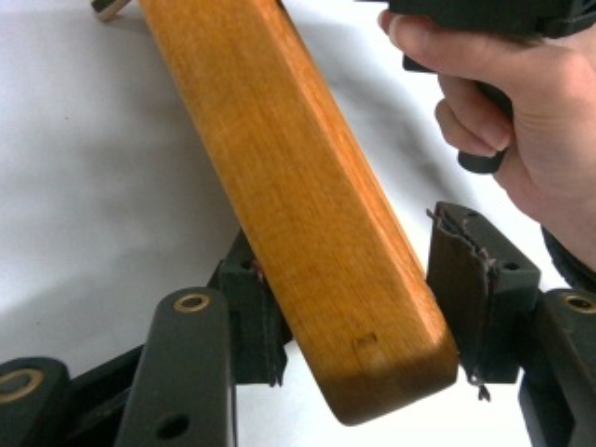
**Question:** distance from the spot at 317,261 to the spot at 475,393? Report lengths in millimeters.
**Answer:** 149

**Question:** distance from the spot at 313,330 to the spot at 414,358? Report lengths in millimeters.
**Answer:** 20

**Question:** distance from the spot at 66,196 to the spot at 485,205? Report lengths in millimeters.
**Answer:** 243

**Question:** What's the camera's distance to the spot at 313,330? Report lengths in millimeters.
**Answer:** 78

**Question:** In this picture, how far from the camera is the spot at 317,261? Report lengths in millimeters.
**Answer:** 79

**Question:** Taking 300mm as the threshold, is the spot at 475,393 beyond it from the camera? Yes or no?
**Answer:** No

**Question:** Tell which is farther away: the spot at 485,205 or the spot at 414,358.
**Answer:** spot at 485,205

**Question:** Camera-to-spot at 66,196 range? Report lengths in millimeters.
**Answer:** 125

